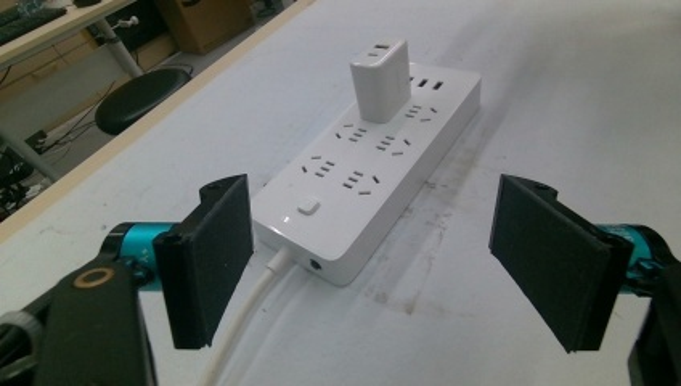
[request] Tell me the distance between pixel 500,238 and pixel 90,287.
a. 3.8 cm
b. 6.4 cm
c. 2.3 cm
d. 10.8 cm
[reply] d
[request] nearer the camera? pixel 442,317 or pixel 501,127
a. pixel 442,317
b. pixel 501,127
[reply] a
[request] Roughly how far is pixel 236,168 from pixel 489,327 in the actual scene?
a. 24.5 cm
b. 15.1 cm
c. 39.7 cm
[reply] a
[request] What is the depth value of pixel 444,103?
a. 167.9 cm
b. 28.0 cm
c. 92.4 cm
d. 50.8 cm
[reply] b
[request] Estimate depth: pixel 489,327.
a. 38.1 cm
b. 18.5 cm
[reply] b
